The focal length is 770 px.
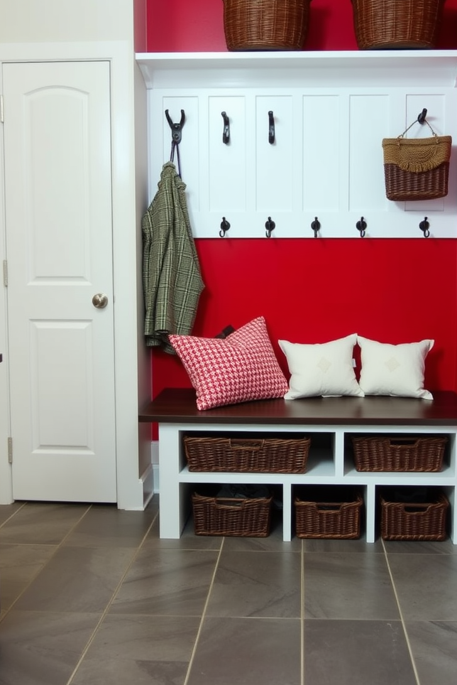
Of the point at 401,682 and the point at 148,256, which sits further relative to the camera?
the point at 148,256

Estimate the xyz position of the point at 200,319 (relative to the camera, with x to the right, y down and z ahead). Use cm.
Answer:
(-13, -11, 362)

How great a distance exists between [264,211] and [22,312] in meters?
1.18

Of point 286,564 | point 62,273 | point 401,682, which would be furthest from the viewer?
point 62,273

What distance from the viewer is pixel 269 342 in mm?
3427

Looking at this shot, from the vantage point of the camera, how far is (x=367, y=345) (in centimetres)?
332

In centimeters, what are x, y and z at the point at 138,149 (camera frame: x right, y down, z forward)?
(-40, -85, 337)

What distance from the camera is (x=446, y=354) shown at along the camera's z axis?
348 centimetres

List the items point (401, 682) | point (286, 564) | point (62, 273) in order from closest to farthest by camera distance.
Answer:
point (401, 682) → point (286, 564) → point (62, 273)

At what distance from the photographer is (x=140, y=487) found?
11.4ft

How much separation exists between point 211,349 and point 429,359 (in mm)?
1037

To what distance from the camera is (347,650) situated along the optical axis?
2273 millimetres

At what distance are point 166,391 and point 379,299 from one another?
1.07 meters

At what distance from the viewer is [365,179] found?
3408mm

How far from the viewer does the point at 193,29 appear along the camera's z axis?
344cm

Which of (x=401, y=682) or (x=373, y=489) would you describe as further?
(x=373, y=489)

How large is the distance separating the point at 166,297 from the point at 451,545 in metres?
1.58

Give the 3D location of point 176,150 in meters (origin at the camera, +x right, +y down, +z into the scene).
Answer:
(-0.24, -0.88, 3.50)

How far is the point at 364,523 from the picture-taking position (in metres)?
3.23

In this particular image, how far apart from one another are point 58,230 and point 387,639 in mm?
2143

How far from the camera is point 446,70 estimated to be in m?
3.24

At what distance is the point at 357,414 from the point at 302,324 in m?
0.66

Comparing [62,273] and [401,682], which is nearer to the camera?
[401,682]
